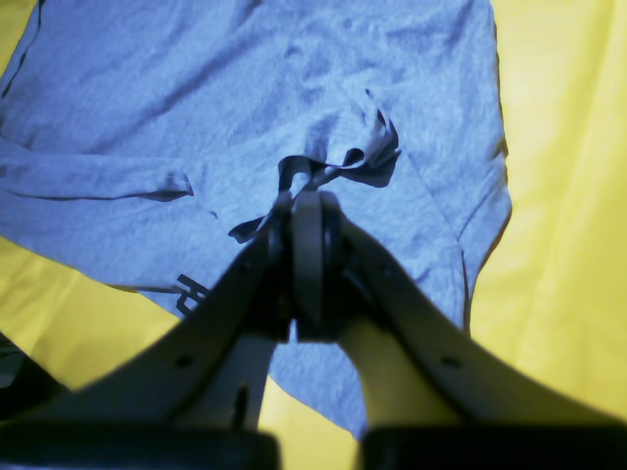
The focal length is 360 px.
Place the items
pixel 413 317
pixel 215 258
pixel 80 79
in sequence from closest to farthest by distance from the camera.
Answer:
pixel 413 317 → pixel 215 258 → pixel 80 79

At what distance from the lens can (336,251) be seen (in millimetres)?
94

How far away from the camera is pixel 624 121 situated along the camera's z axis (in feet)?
0.73

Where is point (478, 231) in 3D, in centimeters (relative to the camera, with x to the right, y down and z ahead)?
(10.5, -0.2, 22.7)

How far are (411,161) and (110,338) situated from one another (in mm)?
288

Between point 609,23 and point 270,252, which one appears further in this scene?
point 609,23

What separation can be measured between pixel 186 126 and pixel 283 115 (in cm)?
10.2

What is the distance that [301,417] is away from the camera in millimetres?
233

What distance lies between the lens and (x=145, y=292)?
1.001 ft

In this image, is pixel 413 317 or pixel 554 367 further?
pixel 554 367

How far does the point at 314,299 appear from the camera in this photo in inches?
3.68

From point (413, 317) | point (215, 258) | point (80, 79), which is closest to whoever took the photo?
point (413, 317)

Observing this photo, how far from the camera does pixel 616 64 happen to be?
9.23 inches

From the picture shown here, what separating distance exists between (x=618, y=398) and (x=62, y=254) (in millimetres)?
442

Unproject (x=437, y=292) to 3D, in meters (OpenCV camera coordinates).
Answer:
(0.077, 0.036, 0.223)

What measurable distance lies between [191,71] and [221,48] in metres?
0.04

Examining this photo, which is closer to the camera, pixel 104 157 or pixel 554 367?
pixel 554 367

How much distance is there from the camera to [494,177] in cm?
22.8

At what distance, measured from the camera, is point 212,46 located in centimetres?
36.6

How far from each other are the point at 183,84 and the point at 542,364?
37.9 centimetres

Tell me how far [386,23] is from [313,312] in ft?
0.93

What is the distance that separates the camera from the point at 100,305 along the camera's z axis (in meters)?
0.32

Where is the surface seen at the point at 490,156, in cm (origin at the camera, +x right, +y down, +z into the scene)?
(11.5, -5.0, 23.1)
